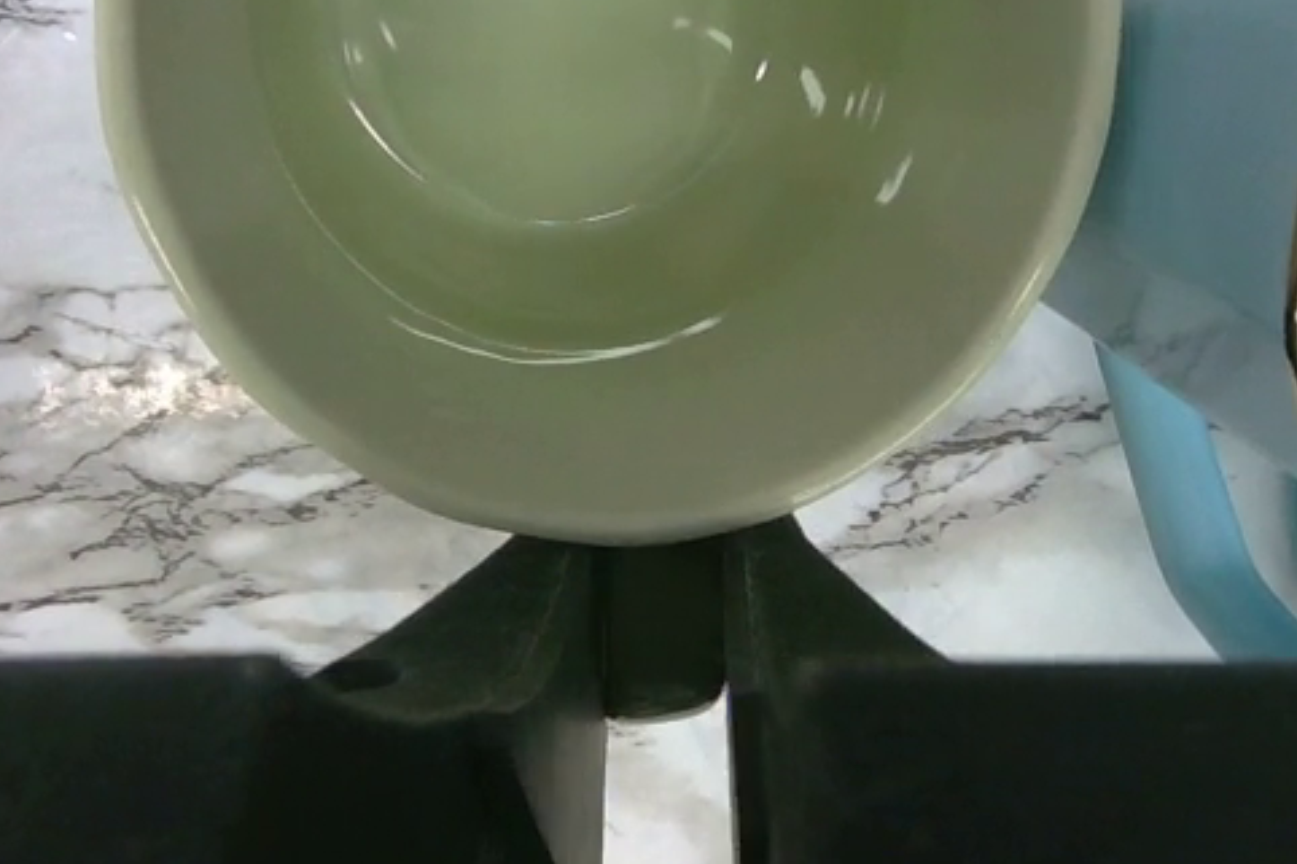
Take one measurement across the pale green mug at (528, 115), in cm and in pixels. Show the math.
Actual span: about 8.4 cm
Endpoints: (106, 115), (1107, 115)
Span in pixels = 1107 - 106 = 1001 px
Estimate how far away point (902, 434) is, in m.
0.098
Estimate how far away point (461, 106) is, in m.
0.160
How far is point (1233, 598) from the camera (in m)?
0.143
